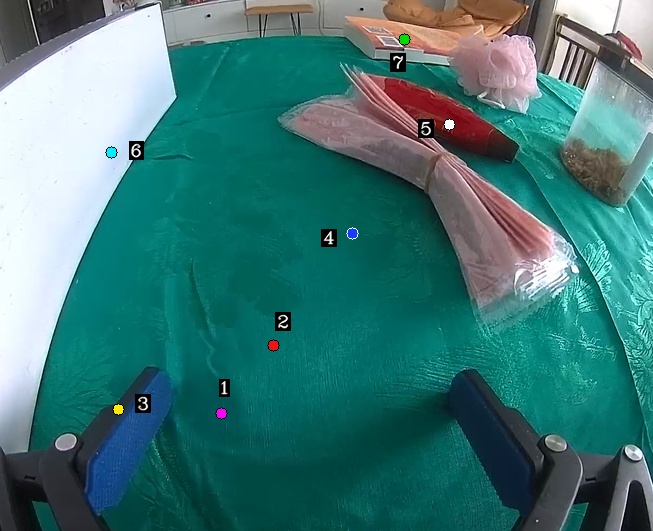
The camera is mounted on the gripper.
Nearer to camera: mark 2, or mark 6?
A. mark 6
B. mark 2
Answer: B
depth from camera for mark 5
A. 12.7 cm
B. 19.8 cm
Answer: B
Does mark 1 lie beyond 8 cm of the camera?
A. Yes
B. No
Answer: A
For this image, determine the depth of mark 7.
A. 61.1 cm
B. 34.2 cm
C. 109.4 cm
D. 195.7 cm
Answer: B
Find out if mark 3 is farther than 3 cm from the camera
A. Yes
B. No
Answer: A
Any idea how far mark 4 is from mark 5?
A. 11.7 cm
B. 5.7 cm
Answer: A
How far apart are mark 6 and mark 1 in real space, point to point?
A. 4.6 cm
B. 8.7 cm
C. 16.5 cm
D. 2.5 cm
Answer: C
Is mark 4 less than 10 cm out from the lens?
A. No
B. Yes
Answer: A
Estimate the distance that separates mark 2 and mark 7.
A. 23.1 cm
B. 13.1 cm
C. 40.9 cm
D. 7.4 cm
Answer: C
